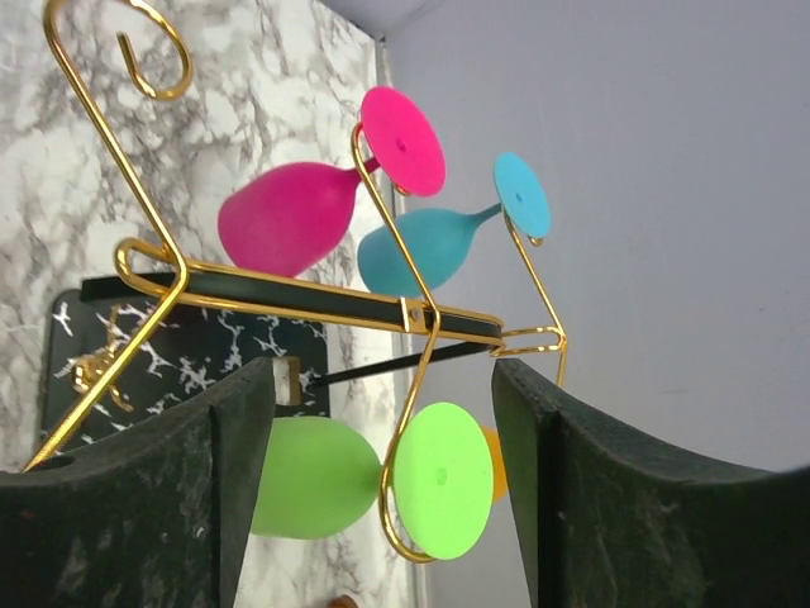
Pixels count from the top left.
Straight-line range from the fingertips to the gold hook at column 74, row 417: 4 inches.
